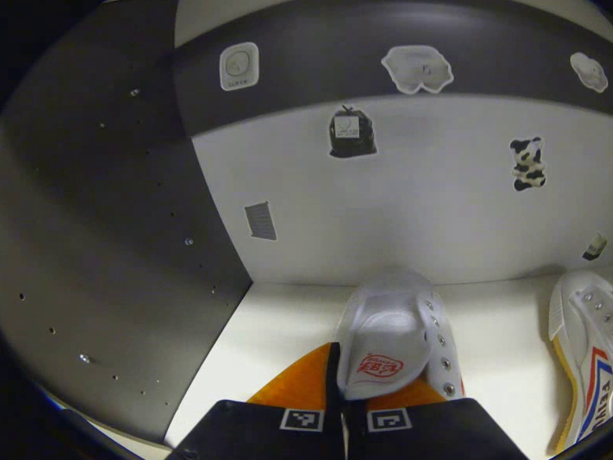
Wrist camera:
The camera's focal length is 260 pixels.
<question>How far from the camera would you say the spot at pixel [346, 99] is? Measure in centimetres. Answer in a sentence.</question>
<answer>Looking through the camera, the spot at pixel [346, 99] is about 15.0 cm away.</answer>
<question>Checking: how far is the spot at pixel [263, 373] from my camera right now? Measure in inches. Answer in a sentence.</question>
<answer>Relative to the camera, the spot at pixel [263, 373] sits at a depth of 7.9 in.</answer>
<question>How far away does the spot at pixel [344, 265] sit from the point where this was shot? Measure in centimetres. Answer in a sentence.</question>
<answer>The spot at pixel [344, 265] sits 25.3 cm from the camera.</answer>
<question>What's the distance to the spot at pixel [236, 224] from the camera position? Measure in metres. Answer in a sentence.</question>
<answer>The z-distance from the camera to the spot at pixel [236, 224] is 0.252 m.</answer>
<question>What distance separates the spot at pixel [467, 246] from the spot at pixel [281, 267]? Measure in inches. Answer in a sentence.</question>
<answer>Taking depth into account, the spot at pixel [467, 246] and the spot at pixel [281, 267] are 7.8 in apart.</answer>
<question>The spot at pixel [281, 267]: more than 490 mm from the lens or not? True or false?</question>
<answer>false</answer>
